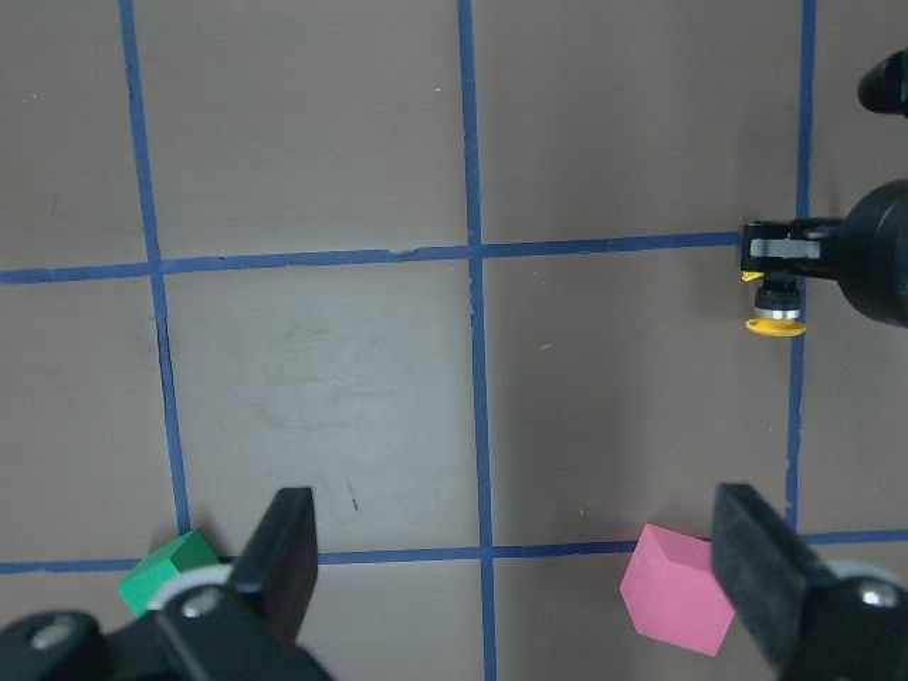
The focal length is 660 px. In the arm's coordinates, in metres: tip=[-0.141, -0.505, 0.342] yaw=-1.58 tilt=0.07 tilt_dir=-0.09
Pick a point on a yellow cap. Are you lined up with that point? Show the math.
Yellow cap: at (768, 327)
Where the gripper would land: (488, 330)
Gap right in the image ≈ 0.193 m
Gap up in the image ≈ 0.004 m
Image right, in the arm's axes = (cos(yaw), sin(yaw)) = (cos(-1.58), sin(-1.58)) = (-0.009, -1.000)
Image up, in the arm's axes = (-sin(yaw), cos(yaw)) = (1.000, -0.009)
Move = gap right * image right + gap up * image up = 0.193 * (-0.009, -1.000) + 0.004 * (1.000, -0.009) = (0.002, -0.193) m
Target = tip + move = (-0.141, -0.505) + (0.002, -0.193) = (-0.139, -0.698) m
Length of the move = sqrt(0.002^2 + (-0.193)^2) = 0.193 m
Lined up (within 0.02 m)? 0.193 >= 0.02, so no
